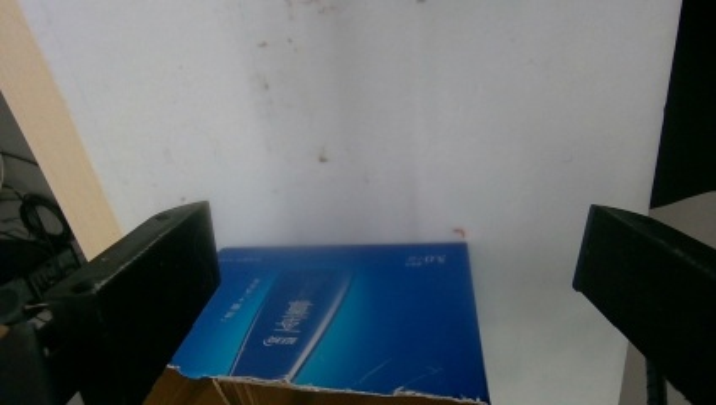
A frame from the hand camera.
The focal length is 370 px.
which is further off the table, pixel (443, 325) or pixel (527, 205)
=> pixel (443, 325)
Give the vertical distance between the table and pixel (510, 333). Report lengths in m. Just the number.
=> 0.000
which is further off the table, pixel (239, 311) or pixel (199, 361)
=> pixel (199, 361)
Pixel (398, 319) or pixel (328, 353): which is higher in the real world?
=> pixel (328, 353)
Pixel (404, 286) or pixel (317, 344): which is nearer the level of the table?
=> pixel (404, 286)
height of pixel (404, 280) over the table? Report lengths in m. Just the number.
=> 0.061
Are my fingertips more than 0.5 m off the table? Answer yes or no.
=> no
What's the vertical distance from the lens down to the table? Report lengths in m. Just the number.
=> 0.297
